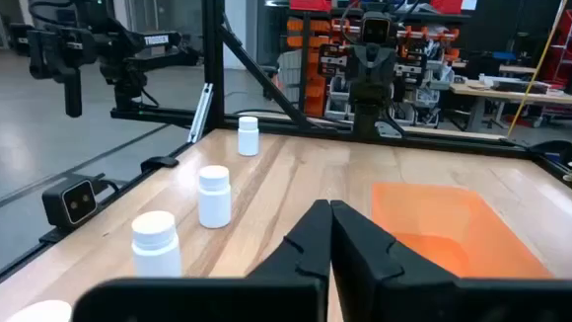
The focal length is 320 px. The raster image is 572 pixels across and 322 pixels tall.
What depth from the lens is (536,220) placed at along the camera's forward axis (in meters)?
0.445

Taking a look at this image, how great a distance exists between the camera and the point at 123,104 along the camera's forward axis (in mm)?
798

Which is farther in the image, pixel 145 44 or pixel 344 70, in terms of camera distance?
pixel 145 44

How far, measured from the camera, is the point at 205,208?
0.392m

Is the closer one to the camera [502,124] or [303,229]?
[303,229]

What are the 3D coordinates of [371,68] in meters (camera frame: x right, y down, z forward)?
(0.137, -0.148, 0.506)

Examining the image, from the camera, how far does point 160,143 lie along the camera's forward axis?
2875 mm

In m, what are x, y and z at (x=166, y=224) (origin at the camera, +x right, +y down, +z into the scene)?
(-0.106, 0.056, 0.285)

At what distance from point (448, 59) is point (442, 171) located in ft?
5.911

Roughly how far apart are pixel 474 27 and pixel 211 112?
4055 millimetres

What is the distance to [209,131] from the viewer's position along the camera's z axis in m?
0.755

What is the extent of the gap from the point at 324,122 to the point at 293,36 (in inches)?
82.01

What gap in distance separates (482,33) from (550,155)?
3.809 m

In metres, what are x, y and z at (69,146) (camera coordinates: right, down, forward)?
(-1.810, -0.119, 2.696)

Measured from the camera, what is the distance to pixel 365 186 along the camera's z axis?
1.723ft

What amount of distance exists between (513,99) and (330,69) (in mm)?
1970

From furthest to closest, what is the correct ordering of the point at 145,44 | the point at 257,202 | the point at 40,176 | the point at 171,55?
1. the point at 40,176
2. the point at 171,55
3. the point at 145,44
4. the point at 257,202

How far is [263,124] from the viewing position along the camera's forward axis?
2.506 feet

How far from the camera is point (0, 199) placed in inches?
74.76

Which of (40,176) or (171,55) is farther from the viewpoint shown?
(40,176)

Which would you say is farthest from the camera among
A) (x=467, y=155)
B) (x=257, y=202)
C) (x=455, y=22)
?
(x=455, y=22)

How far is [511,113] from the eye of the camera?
145.06 inches

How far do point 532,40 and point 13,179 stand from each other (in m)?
4.998
